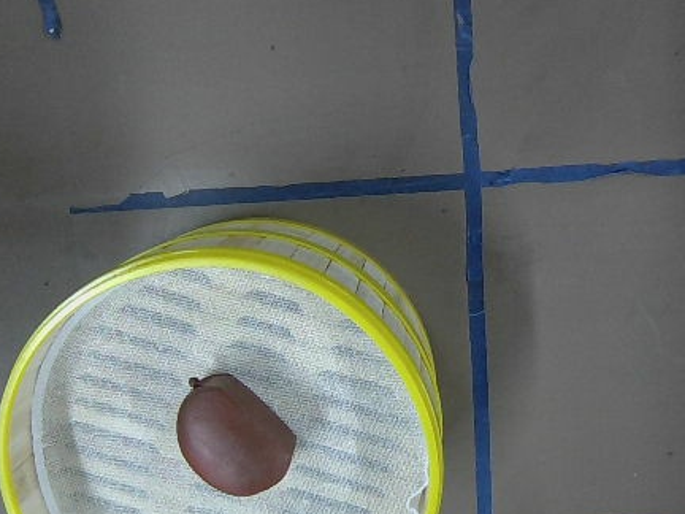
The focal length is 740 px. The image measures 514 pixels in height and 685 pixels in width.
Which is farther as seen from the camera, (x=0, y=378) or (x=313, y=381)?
(x=0, y=378)

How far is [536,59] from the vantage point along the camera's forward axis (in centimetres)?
43.1

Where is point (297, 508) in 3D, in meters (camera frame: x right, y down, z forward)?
(-0.025, 0.138, 0.401)

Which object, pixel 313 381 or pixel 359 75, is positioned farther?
pixel 359 75

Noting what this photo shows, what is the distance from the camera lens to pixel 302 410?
15.42 inches

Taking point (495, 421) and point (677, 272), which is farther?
point (495, 421)

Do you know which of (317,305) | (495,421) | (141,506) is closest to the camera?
(317,305)

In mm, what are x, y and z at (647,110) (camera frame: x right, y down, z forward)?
(181, -87, 428)

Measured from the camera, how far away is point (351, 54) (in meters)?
0.442

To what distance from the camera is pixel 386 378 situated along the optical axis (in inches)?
14.90

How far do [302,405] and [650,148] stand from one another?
0.836ft

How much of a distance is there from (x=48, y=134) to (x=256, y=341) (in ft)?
0.640

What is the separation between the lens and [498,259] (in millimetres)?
453

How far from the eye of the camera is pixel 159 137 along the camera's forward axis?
1.517 ft

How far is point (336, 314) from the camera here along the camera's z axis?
379mm

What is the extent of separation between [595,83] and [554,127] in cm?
3.5

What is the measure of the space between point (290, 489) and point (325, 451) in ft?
0.098

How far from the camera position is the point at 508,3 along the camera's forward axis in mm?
427

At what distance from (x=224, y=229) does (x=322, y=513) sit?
0.549ft

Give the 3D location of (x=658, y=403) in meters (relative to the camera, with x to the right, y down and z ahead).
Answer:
(0.204, 0.095, 0.458)

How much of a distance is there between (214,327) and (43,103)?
0.187 meters

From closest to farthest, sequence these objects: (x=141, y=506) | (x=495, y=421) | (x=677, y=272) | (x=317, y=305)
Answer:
(x=317, y=305) < (x=141, y=506) < (x=677, y=272) < (x=495, y=421)

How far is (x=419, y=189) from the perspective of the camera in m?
0.451
